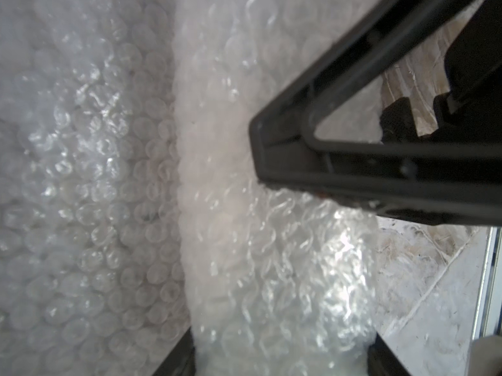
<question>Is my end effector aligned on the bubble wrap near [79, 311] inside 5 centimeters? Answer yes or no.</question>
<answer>no</answer>
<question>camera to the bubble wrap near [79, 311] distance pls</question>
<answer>9.7 centimeters</answer>
